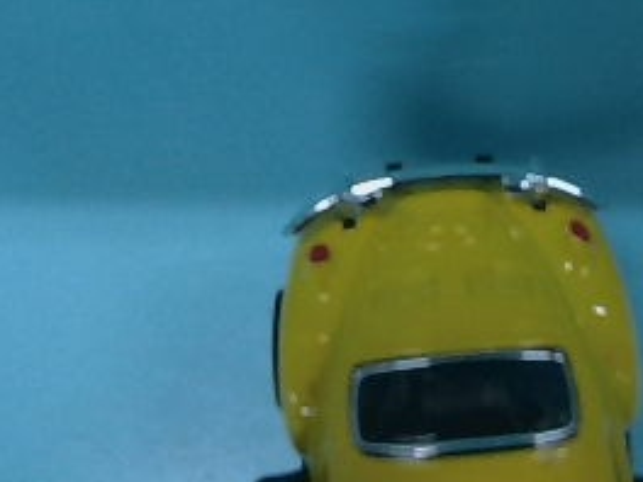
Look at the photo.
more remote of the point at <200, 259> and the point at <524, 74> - the point at <200, 259>
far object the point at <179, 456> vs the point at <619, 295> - the point at <179, 456>
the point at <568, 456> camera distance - 13.3 centimeters
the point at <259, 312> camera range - 19.6 centimeters
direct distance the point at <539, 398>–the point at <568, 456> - 0.7 centimeters
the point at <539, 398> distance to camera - 13.5 centimeters
